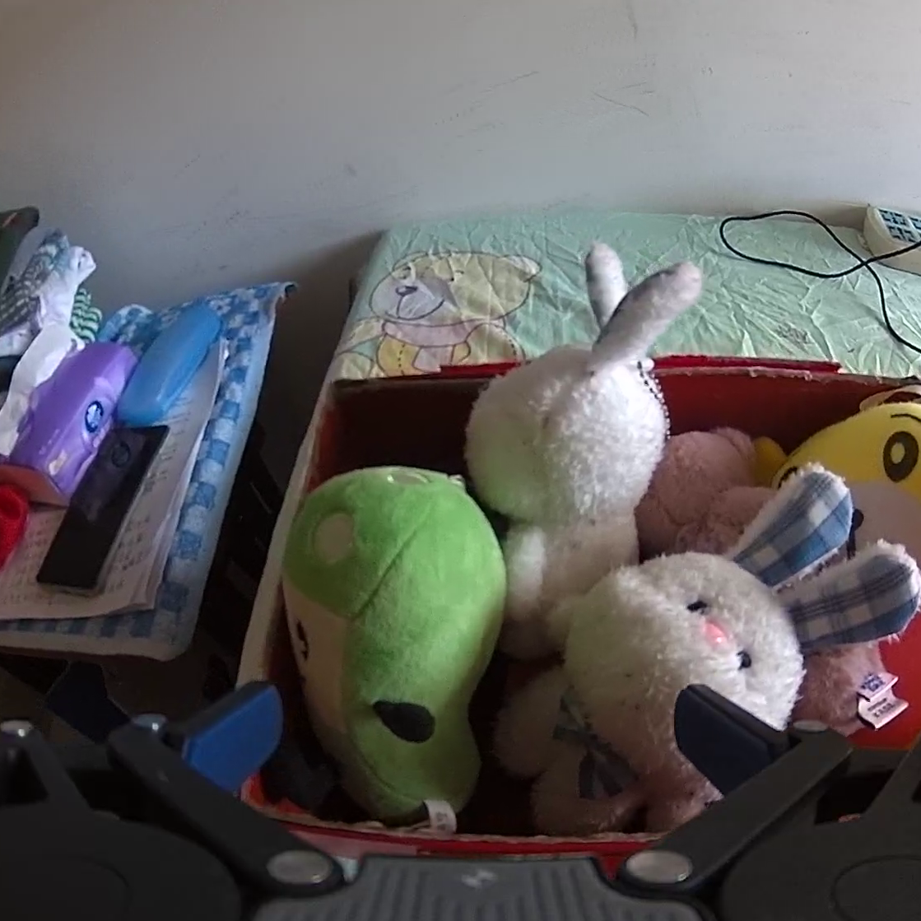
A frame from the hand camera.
A curtain drawn across the picture starting from the right side would cover which first, the white long-eared plush rabbit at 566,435 or the green plush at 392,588?
(A) the white long-eared plush rabbit
(B) the green plush
(A)

Of two statements, 'the blue checked cloth at 159,632 is left of the centre' and 'the blue checked cloth at 159,632 is right of the centre', which is false, the first or the second?
(A) the first
(B) the second
(B)

If air were blown at the blue checked cloth at 159,632 from the photo's middle outward, which way would the blue checked cloth at 159,632 be pushed, left or right?
(A) right
(B) left
(B)

